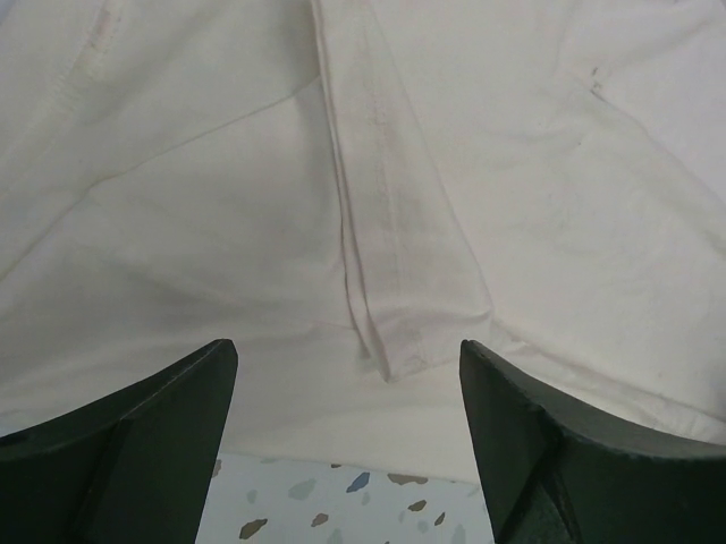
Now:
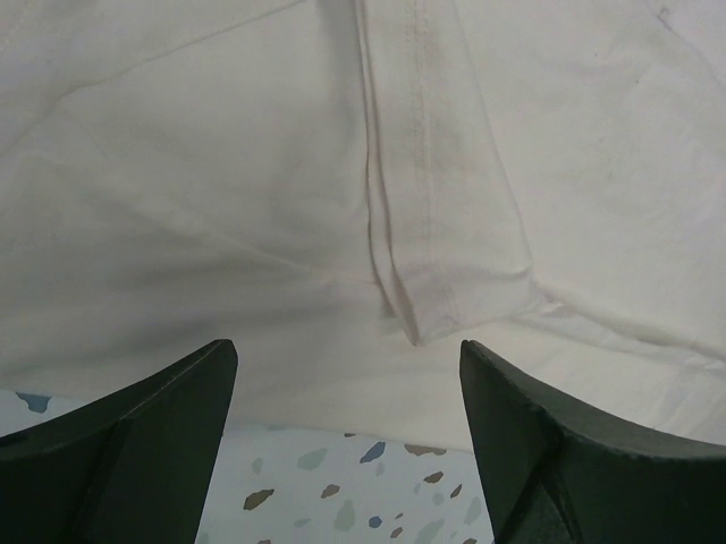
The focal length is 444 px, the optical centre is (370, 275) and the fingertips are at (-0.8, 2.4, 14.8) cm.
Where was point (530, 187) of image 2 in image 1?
[487, 240]
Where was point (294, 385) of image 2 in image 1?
[284, 421]
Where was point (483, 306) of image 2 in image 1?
[448, 346]
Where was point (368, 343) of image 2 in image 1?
[347, 382]
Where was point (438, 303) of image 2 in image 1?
[407, 344]
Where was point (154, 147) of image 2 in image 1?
[162, 224]
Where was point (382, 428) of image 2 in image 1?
[366, 459]
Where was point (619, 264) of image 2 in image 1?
[576, 305]
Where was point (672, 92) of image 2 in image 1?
[612, 151]
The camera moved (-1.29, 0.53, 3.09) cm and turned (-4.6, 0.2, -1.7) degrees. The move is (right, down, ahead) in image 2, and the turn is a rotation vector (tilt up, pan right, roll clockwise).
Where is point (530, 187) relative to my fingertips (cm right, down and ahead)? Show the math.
Same point in image 1: (487, 240)
Lens distortion: small
With the camera's turn undone = (487, 240) rotated by (4.6, -0.2, 1.7) degrees = (488, 207)
Shift in x = 488 - 530 = -42 px
Pixels from centre = 488 - 370 = 118 px
Depth = (focal length · move right - pixels from centre · move ahead) / shift = (444 · (-1.29) - 118 · 3.09) / (-42) = (-572.76 - 364.62) / (-42) = -937.38 / (-42) = 22.3 cm
Right of the camera = (x - centre x) · depth / focal length = (530 - 370) · 22.3 / 444 = 8.0 cm
Down from the camera = (y - centre y) · depth / focal length = (187 - 275) · 22.3 / 444 = -4.4 cm
From the fingertips = (right, down, depth) - fingertips = (8.0, -4.4, 22.3) - (-0.8, 2.4, 14.8) = (8.8, -6.8, 7.5) cm
Between the fingers? no
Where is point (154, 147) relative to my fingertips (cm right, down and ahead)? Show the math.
Same point in image 1: (162, 224)
Lens distortion: small
With the camera's turn undone = (162, 224) rotated by (4.6, -0.2, 1.7) degrees = (160, 181)
Shift in y = 181 - 147 = 34 px
Pixels from centre = 181 - 275 = -94 px
Depth = (focal length · move down - pixels from centre · move ahead) / shift = (444 · 0.53 - (-94) · 3.09) / 34 = (235.32 - (-290.46)) / 34 = 525.78 / 34 = 15.5 cm
Right of the camera = (x - centre x) · depth / focal length = (154 - 370) · 15.5 / 444 = -7.5 cm
Down from the camera = (y - centre y) · depth / focal length = (147 - 275) · 15.5 / 444 = -4.5 cm
From the fingertips = (right, down, depth) - fingertips = (-7.5, -4.5, 15.5) - (-0.8, 2.4, 14.8) = (-6.7, -6.9, 0.7) cm
Between the fingers? no
